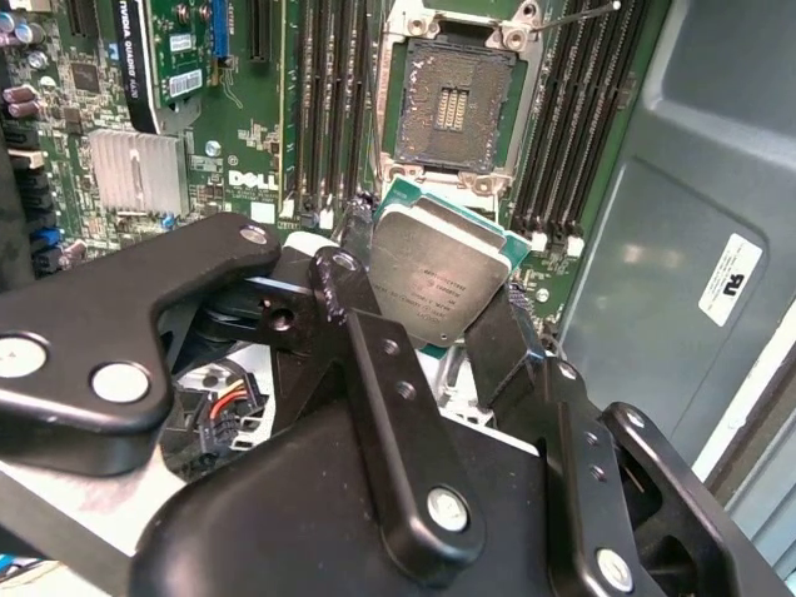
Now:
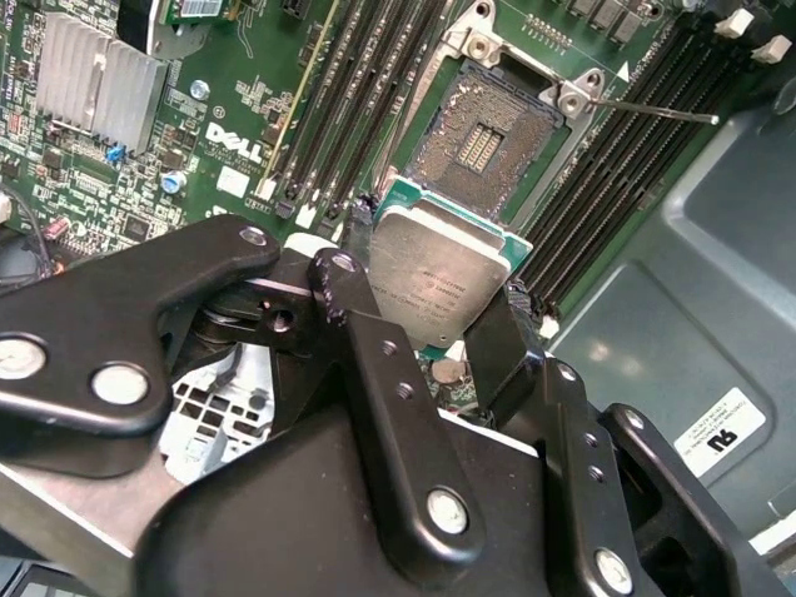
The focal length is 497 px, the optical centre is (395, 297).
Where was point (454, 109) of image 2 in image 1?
[417, 84]
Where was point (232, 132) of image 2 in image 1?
[248, 172]
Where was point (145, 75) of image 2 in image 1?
[169, 153]
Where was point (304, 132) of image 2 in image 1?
[303, 150]
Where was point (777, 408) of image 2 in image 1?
[768, 237]
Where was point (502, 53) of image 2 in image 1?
[439, 21]
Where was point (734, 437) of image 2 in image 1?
[741, 278]
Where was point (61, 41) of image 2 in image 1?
[104, 150]
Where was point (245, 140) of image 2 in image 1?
[260, 175]
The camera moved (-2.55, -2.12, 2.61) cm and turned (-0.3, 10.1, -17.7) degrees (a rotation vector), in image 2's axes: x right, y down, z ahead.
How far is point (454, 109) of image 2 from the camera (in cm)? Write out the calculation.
In image 1: (417, 84)
Lens distortion: small
Corrected for the turn = (417, 84) rotated by (0.3, -10.1, 17.7) degrees = (395, 85)
Shift in x = 395 - 454 = -59 px
Pixels from centre = 395 - 395 = 0 px
Depth = (focal length * move right - pixels from centre * move ahead) / shift = (497 * (-2.55) - 0 * 2.61) / (-59) = (-1267.35 - 0) / (-59) = -1267.35 / (-59) = 21.5 cm
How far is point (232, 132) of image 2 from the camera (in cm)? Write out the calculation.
In image 1: (248, 172)
Lens distortion: small
Corrected for the turn = (248, 172) rotated by (0.3, -10.1, 17.7) degrees = (198, 106)
Shift in x = 198 - 232 = -34 px
Pixels from centre = 198 - 395 = -197 px
Depth = (focal length * move right - pixels from centre * move ahead) / shift = (497 * (-2.55) - (-197) * 2.61) / (-34) = (-1267.35 - (-514.17)) / (-34) = -753.18 / (-34) = 22.2 cm
